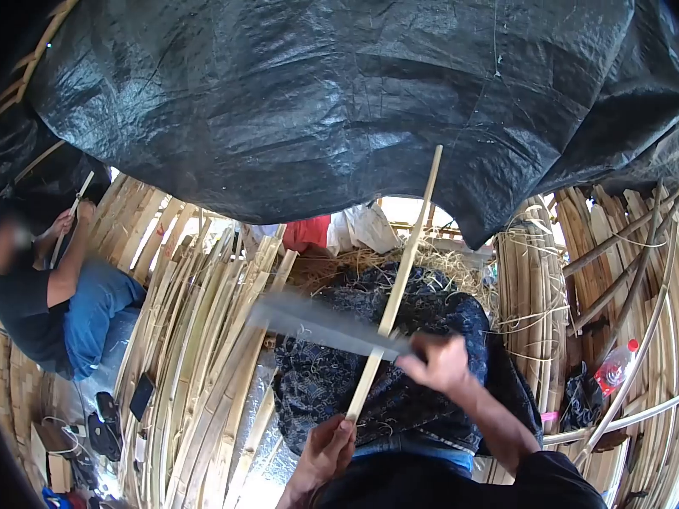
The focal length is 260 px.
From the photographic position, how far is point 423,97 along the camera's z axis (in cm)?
46.3

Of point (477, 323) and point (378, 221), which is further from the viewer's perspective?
point (378, 221)

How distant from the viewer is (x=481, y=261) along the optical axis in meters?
1.18

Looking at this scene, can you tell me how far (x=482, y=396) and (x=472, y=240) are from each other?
1.584 feet

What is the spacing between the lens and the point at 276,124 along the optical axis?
546 millimetres

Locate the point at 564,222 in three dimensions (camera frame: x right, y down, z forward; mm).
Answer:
(789, -124, 660)

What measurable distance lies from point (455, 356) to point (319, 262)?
3.124ft

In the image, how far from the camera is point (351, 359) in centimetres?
51.3

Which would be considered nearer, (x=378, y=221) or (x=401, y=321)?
(x=401, y=321)

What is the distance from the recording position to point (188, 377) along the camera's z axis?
22.18 inches

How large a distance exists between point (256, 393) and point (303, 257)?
31.38 inches

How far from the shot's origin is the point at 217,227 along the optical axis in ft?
4.79

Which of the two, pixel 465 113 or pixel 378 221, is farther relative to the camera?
pixel 378 221

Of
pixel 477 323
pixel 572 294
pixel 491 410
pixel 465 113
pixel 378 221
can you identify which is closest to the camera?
pixel 491 410

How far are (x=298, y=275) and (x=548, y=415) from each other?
3.720 ft

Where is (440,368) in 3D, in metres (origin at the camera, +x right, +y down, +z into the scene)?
(0.156, 0.178, 0.358)

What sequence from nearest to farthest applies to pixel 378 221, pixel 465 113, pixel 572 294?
pixel 465 113
pixel 572 294
pixel 378 221

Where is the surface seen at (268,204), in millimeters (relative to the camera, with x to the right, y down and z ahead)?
(-227, -160, 800)

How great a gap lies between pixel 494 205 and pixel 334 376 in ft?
1.96

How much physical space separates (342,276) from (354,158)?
2.008 feet

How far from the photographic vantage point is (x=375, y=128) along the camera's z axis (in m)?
0.58

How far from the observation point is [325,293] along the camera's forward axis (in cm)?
64.5

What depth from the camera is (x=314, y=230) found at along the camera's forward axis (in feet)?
3.22
